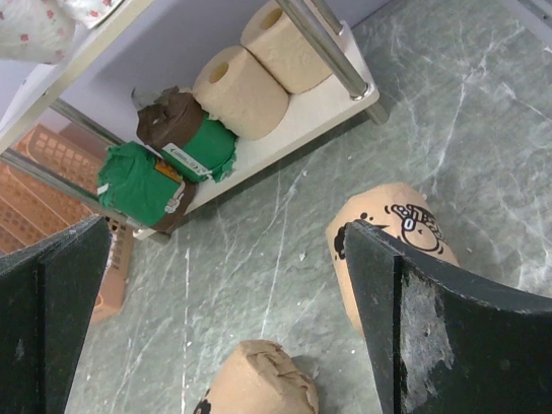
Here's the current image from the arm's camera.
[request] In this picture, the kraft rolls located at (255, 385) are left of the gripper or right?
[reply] right
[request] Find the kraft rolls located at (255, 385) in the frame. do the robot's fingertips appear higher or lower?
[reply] higher
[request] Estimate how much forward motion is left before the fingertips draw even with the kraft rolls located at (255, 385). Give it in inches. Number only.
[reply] 0.3
